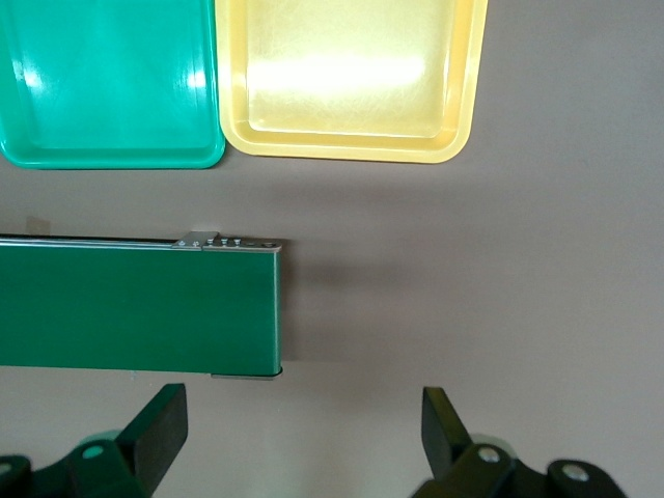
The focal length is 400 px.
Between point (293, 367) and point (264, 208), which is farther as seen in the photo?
point (293, 367)

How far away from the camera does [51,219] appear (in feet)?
1.60

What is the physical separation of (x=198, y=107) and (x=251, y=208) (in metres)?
0.12

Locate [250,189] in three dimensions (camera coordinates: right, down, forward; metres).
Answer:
(-0.099, -0.072, 0.472)

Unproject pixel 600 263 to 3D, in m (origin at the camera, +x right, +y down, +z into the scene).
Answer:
(0.327, 0.015, 0.491)

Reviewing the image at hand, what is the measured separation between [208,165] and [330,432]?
401 millimetres

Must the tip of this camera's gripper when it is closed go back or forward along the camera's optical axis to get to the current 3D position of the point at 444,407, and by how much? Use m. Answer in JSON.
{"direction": "back", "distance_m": 0.035}

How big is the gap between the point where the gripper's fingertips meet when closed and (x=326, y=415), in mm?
437

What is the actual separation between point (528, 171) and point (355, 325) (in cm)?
27.9

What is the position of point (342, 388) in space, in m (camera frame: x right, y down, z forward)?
(0.011, 0.189, 0.551)

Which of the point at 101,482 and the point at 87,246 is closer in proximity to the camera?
the point at 101,482

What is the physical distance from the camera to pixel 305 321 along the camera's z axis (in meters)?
0.52

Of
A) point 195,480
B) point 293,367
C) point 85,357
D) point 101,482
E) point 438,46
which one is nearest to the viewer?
point 101,482

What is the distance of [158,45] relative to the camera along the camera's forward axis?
426 mm

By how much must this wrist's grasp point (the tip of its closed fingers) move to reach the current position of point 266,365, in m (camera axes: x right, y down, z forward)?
(-0.068, 0.073, 0.300)

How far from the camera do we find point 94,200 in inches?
18.89

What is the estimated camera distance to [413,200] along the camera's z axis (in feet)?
1.55

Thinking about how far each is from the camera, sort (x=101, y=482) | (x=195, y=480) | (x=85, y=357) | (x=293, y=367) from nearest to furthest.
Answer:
(x=101, y=482)
(x=85, y=357)
(x=293, y=367)
(x=195, y=480)

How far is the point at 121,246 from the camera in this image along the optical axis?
0.43 metres

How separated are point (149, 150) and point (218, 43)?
0.470 feet

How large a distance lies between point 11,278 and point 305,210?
0.33m

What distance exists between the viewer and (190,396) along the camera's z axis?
560 mm

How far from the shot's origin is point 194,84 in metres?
0.44

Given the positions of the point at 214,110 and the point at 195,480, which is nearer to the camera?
the point at 214,110

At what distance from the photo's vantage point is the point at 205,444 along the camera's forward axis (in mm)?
585

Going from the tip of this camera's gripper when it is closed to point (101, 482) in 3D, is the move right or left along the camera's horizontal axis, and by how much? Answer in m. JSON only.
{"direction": "left", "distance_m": 0.044}

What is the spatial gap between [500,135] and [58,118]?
0.50 metres
